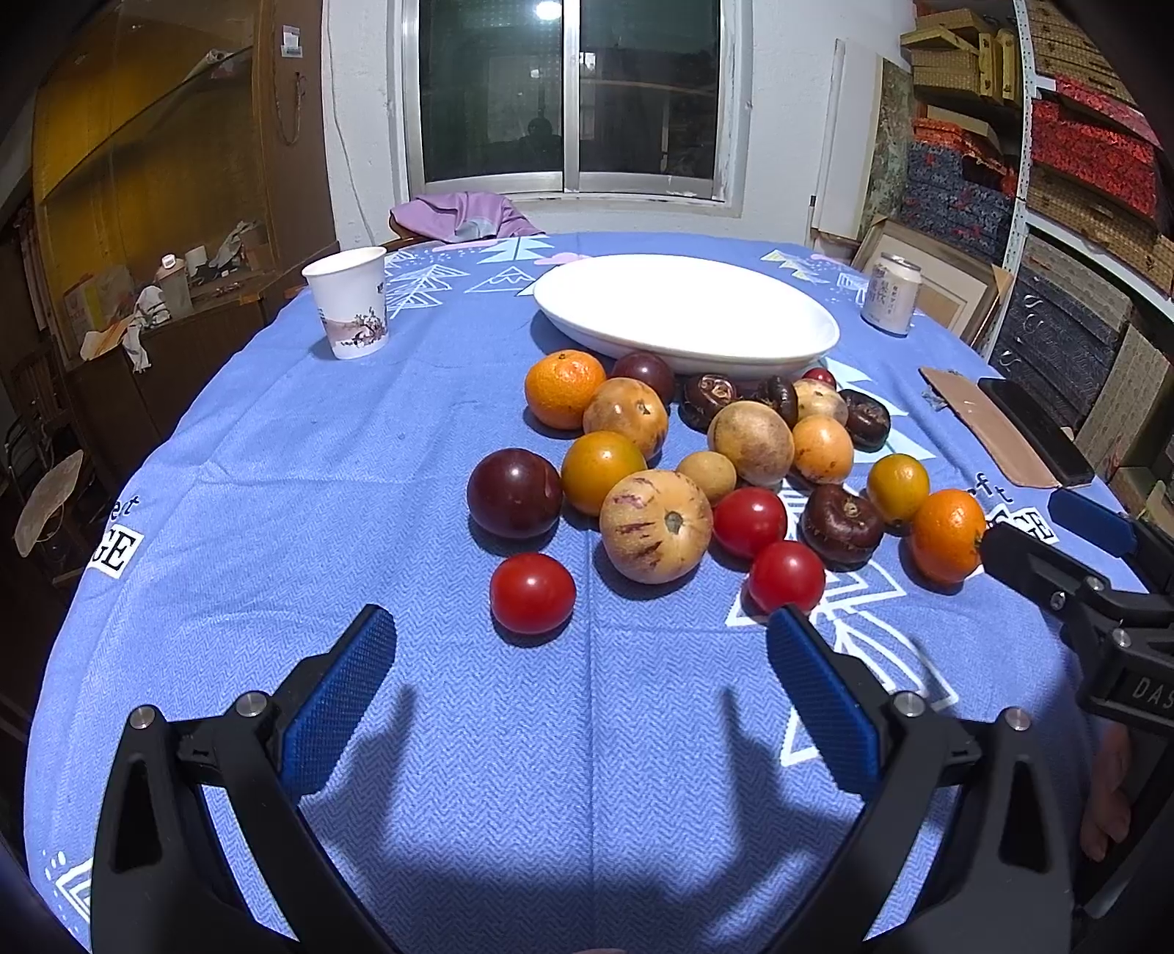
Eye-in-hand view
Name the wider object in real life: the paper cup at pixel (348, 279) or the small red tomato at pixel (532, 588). paper cup
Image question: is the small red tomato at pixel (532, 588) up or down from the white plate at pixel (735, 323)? down
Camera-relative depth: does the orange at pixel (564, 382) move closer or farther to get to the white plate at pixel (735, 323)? farther
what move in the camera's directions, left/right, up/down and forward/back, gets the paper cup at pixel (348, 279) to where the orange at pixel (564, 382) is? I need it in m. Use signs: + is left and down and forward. (-0.170, 0.104, -0.054)
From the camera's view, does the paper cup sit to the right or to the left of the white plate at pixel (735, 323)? left
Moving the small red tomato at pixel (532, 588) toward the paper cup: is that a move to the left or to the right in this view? left
